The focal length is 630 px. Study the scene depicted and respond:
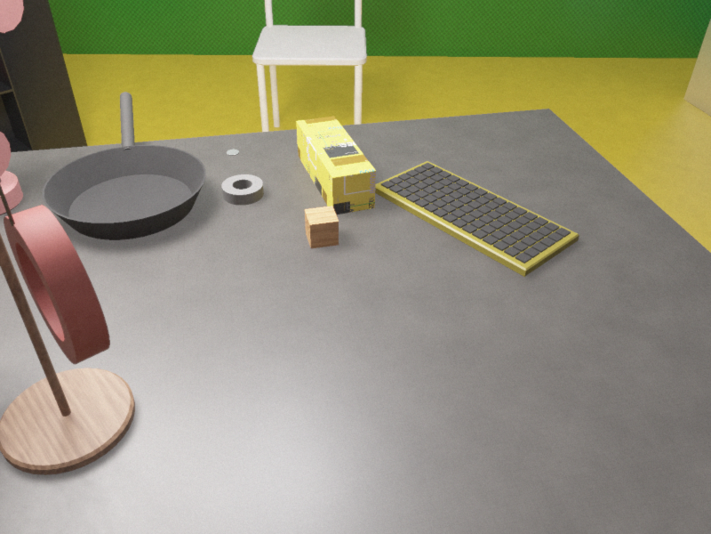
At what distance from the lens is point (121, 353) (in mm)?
734

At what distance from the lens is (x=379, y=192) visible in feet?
3.337

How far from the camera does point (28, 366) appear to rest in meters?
0.717

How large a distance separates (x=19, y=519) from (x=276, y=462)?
23.3cm

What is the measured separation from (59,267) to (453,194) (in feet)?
2.280

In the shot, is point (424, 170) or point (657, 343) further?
point (424, 170)

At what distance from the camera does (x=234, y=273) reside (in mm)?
856

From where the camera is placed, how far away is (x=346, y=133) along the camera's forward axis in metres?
1.052

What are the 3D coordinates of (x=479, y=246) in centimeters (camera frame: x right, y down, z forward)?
(17.6, -2.8, 89.5)

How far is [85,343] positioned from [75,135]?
100.09 inches

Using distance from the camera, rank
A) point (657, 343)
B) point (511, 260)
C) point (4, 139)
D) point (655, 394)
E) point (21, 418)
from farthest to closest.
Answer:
1. point (4, 139)
2. point (511, 260)
3. point (657, 343)
4. point (655, 394)
5. point (21, 418)

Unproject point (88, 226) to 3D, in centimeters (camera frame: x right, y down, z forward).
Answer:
(-37.4, -5.7, 88.5)

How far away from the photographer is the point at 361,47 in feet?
8.224

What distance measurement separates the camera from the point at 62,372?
0.691m

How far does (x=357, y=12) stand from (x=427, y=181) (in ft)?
6.216

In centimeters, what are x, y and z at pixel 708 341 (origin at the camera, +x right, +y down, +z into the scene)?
(42.4, 8.9, 75.9)

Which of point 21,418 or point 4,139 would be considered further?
point 4,139

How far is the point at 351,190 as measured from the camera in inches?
37.72

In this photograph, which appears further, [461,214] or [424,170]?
[424,170]

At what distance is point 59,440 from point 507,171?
80.1cm

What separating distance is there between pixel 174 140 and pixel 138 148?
128 mm

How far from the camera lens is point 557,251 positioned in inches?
35.03

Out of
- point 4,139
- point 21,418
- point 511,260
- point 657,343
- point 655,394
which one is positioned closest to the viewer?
point 21,418
